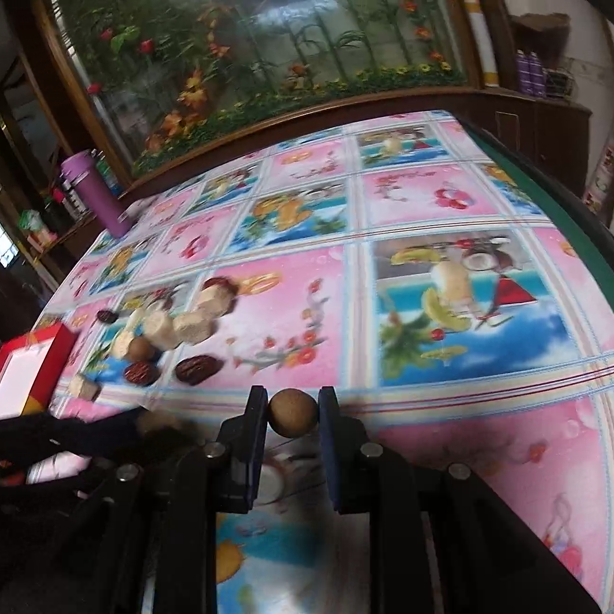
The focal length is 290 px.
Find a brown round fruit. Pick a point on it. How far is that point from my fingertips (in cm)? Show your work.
Where the fingertips would meet: pixel (294, 399), depth ≈ 12.9 cm
Brown round fruit: pixel (294, 412), depth ≈ 10.8 cm
Forward = object depth - fingertip depth = 10.8 - 12.9 = -2.1 cm
Right of the fingertips ≈ 0.0 cm
Down from the fingertips ≈ -0.1 cm
Distance = sqrt(forward^2 + right^2 + down^2) = sqrt((-2.1)^2 + 0.0^2 + (-0.1)^2) = 2.1 cm
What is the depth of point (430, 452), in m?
0.111
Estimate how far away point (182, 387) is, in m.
0.189
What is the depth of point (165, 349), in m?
0.216
